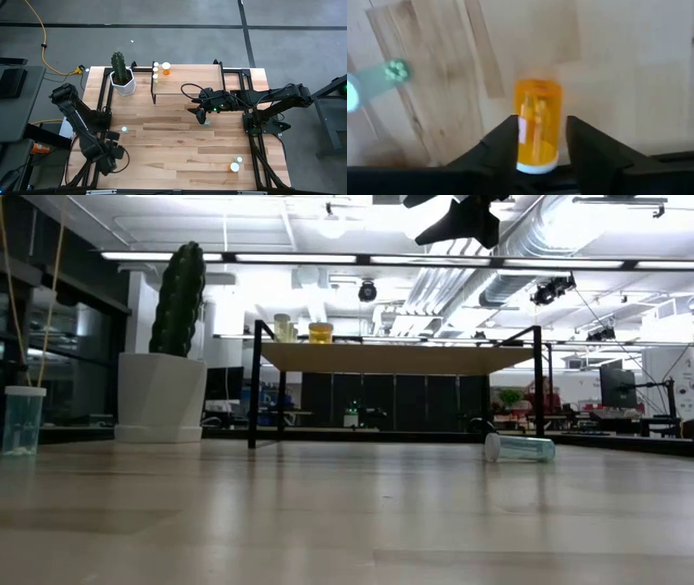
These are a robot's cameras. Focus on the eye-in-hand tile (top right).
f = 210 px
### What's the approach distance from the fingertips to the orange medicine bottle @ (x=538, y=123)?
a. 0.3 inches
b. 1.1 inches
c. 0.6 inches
b

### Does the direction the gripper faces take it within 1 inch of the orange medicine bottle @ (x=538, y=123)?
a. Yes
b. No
a

